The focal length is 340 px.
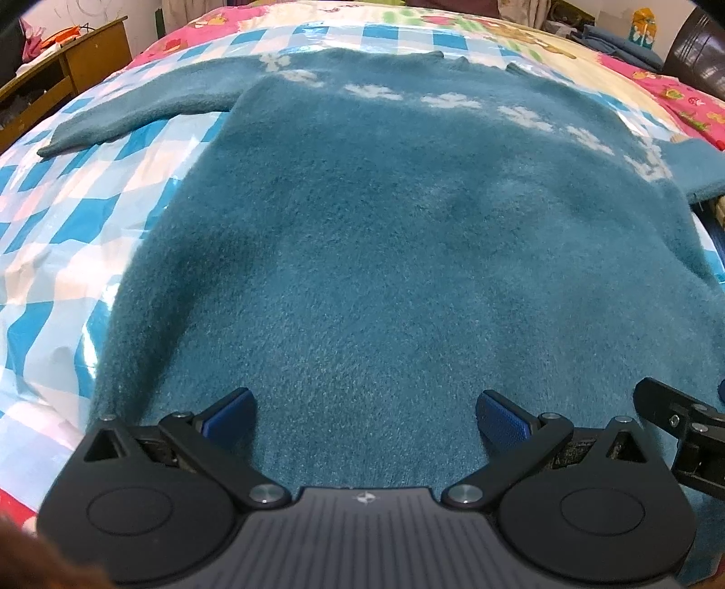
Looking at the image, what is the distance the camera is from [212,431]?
3.71 inches

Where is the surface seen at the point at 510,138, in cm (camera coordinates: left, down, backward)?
(-11.7, -14.1, -22.6)

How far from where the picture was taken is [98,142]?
0.25 metres

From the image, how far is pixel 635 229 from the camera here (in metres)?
0.19

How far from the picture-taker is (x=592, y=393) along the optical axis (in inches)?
4.93

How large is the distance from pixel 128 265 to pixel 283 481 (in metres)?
0.12

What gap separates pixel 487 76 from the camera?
0.997ft

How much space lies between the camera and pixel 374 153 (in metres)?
0.20

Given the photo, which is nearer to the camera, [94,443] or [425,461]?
[94,443]

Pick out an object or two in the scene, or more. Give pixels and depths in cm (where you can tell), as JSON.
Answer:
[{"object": "wooden desk", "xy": [86, 54]}, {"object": "teal sweater", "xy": [385, 253], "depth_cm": 16.8}, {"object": "blue-and-white checked plastic sheet", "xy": [91, 217], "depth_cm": 18.8}]

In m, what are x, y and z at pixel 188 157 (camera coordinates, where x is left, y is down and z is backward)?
(0.137, -0.122, -0.217)

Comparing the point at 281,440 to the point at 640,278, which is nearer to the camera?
the point at 281,440

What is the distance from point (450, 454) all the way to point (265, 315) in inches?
3.91

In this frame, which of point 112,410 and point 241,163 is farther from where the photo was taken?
point 241,163

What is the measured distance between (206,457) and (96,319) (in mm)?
121

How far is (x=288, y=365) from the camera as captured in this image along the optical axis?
0.14m

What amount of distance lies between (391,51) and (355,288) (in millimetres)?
417

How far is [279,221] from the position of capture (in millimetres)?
178
